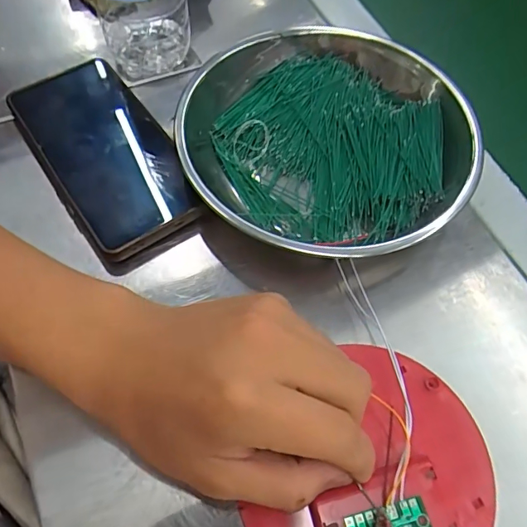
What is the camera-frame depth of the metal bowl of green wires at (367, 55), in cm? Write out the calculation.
Edge pixels: (174, 141), (482, 141)
Real size across the view ~ 20.8 cm
Size in the image = 482 - 174 = 308 px
Focal length ~ 460 px
Depth = focal length * real size / size in the image = 460 * 20.8 / 308 = 31.1 cm
